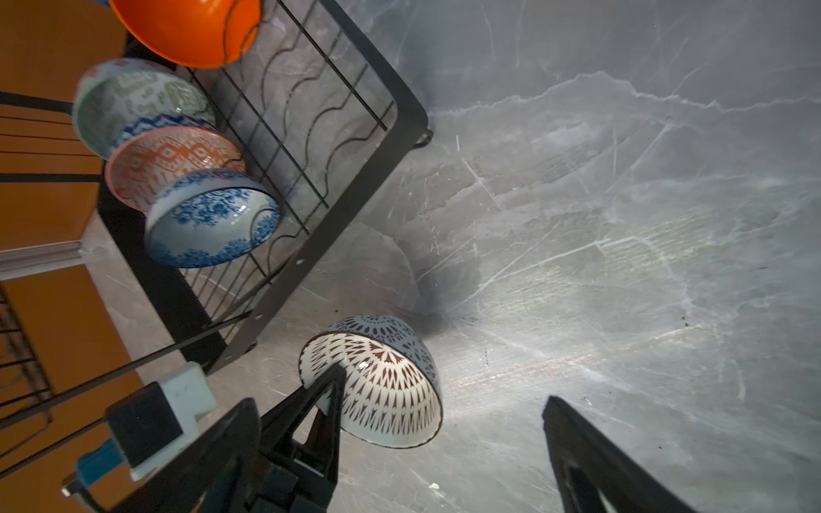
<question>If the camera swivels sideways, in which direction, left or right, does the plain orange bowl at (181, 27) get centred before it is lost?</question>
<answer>left</answer>
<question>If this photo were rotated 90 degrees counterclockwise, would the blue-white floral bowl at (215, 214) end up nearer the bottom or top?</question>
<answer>bottom</answer>
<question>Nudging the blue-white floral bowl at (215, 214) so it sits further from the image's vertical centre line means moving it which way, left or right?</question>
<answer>left</answer>
